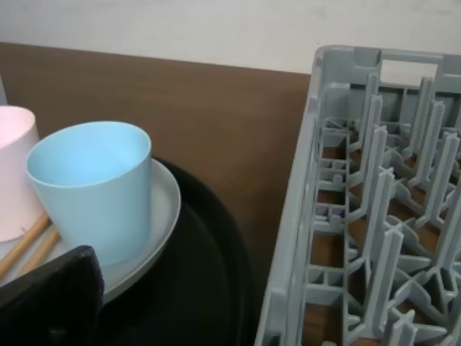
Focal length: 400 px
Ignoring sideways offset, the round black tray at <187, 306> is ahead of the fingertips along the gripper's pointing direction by 119 mm.
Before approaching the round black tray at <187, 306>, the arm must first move 71 mm to the left and 152 mm down.
